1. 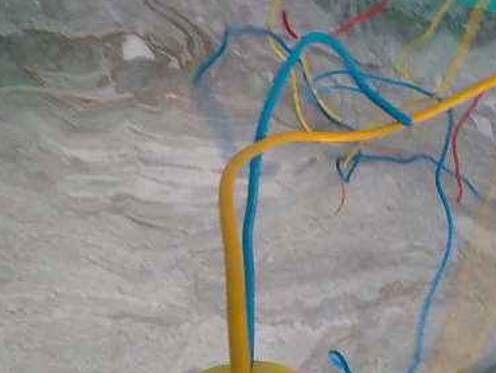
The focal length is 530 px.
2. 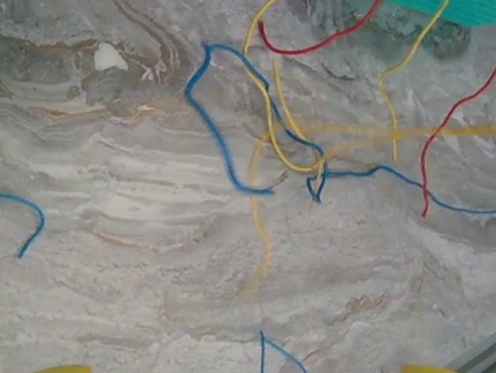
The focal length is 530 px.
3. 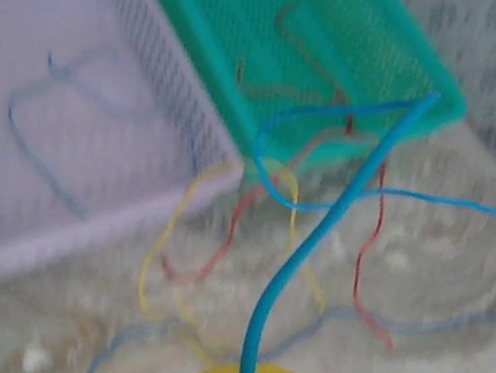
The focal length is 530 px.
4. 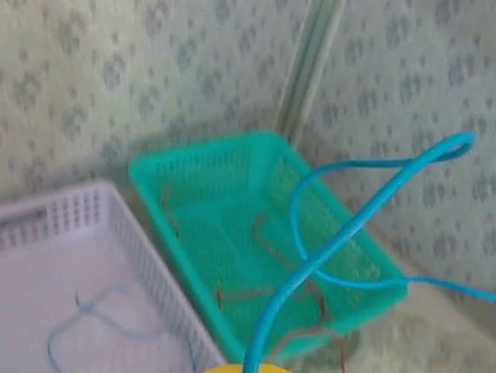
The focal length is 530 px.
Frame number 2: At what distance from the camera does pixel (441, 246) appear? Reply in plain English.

Close to 0.502 metres.

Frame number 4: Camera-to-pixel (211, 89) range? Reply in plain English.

It's about 0.836 metres away.

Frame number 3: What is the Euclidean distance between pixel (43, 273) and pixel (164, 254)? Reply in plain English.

Roughly 0.104 metres.

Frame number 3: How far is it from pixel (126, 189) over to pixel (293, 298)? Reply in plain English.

I get 0.187 metres.

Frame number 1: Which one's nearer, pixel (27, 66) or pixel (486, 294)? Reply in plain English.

Pixel (27, 66) is closer to the camera.

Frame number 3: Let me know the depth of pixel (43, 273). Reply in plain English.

Pixel (43, 273) sits about 0.430 metres away.

